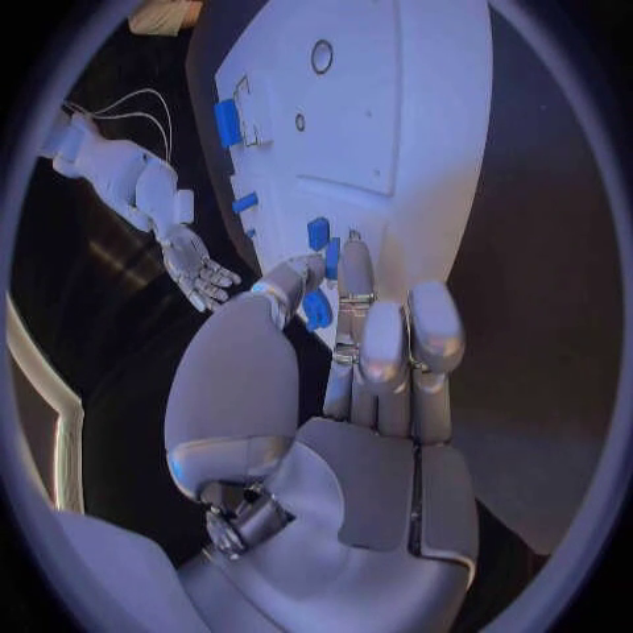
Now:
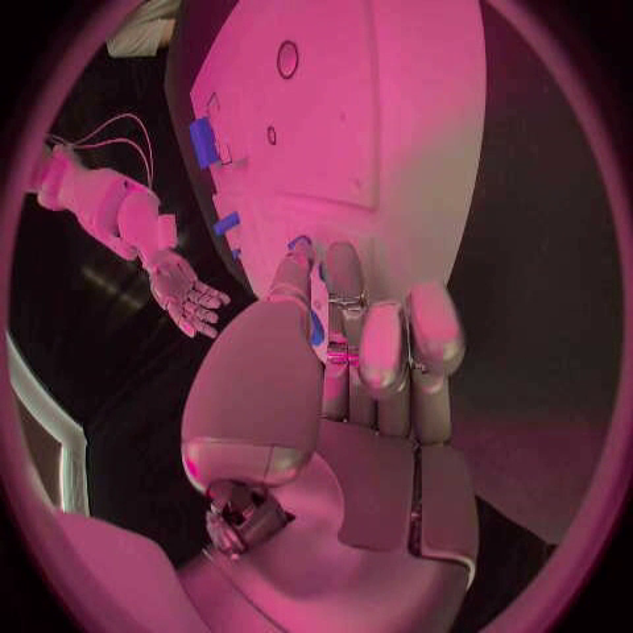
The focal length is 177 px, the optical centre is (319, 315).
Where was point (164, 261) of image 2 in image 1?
[177, 236]
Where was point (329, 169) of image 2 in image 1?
[351, 158]
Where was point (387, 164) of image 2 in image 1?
[403, 158]
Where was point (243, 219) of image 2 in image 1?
[261, 200]
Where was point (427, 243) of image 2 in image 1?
[436, 231]
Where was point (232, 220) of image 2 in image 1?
[251, 200]
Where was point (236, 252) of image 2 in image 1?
[250, 233]
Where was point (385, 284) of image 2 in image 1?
[396, 267]
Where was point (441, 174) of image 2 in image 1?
[450, 171]
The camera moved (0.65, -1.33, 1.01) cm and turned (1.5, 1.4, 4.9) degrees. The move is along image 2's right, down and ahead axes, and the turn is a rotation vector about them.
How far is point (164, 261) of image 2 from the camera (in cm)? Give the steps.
In image 1: (177, 236)
Lens distortion: too large to triangulate
Estimated depth ≈ 25.3 cm
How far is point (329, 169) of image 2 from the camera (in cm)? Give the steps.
In image 1: (351, 158)
Lens distortion: too large to triangulate
Estimated depth ≈ 9.7 cm
